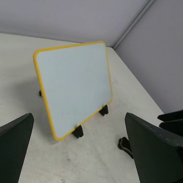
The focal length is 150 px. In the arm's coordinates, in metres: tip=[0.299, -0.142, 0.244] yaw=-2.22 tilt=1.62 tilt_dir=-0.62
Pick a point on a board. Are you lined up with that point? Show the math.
Board: at (79, 132)
Spot straight below the gripper: (20, 179)
Gap right in the image ~ 0.119 m
Gap up in the image ~ 0.123 m
Image right, in the arm's axes = (cos(yaw), sin(yaw)) = (cos(-2.22), sin(-2.22)) = (-0.605, -0.797)
Image up, in the arm's axes = (-sin(yaw), cos(yaw)) = (0.797, -0.605)
Move = gap right * image right + gap up * image up = 0.119 * (-0.605, -0.797) + 0.123 * (0.797, -0.605) = (0.026, -0.169) m
Target = tip + move = (0.299, -0.142) + (0.026, -0.169) = (0.325, -0.311) m
Distance to move = sqrt(0.026**2 + (-0.169)**2) = 0.171 m
Lined up (within 0.02 m)? 0.171 >= 0.02, so no
